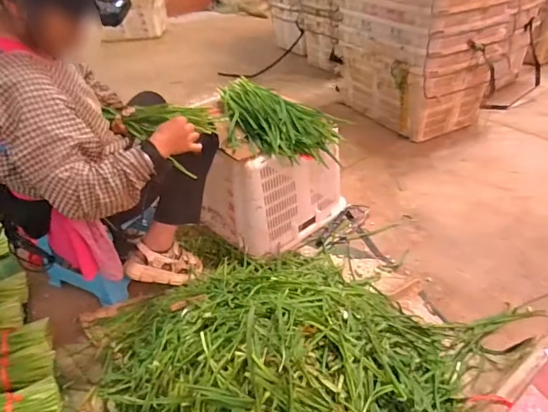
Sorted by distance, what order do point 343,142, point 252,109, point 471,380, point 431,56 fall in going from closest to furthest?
point 471,380
point 252,109
point 431,56
point 343,142

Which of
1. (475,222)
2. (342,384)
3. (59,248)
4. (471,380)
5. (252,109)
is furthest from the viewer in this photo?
(475,222)

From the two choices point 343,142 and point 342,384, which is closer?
point 342,384

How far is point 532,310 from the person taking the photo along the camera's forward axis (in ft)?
3.890

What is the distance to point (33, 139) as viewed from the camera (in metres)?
0.840

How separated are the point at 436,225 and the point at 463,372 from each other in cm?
63.3

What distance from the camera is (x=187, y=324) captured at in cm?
106.0

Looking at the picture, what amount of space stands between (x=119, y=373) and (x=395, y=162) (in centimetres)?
145.6

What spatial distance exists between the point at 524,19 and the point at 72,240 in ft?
7.941

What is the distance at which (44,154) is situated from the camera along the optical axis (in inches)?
33.42

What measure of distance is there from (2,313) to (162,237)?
0.510m

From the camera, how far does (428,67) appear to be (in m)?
1.772

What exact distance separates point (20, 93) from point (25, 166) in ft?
0.478

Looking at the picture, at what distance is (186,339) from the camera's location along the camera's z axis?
97.7 cm

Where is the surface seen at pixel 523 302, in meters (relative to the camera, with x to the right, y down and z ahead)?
(0.725, 0.280, 1.208)

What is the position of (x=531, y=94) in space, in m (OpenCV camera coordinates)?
(1.449, -0.629, 2.339)

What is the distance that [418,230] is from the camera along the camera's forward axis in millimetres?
1498

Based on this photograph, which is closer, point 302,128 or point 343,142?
point 302,128

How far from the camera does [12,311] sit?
3.997ft

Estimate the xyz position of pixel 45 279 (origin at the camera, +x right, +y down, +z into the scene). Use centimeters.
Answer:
(-76.9, 24.8, 140.0)

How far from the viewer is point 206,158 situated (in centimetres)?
121.3

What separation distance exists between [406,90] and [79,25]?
4.792ft

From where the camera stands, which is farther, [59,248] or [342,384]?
[59,248]
